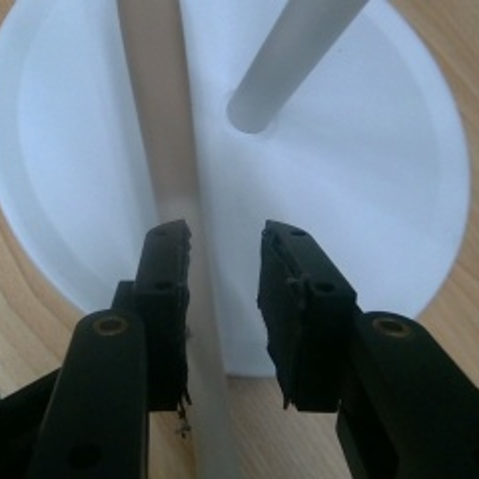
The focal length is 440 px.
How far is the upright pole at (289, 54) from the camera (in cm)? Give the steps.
Actual size: about 1.7 cm
Edge pixels: (268, 37), (310, 71)
Apparent size = sqrt((310 - 268)^2 + (71 - 37)^2) = 54 px
Distance = focal length * actual size / apparent size = 440 * 1.7 / 54 = 13.9 cm
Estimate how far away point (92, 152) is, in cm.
16.5
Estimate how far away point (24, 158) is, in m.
0.159
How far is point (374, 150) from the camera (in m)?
0.191
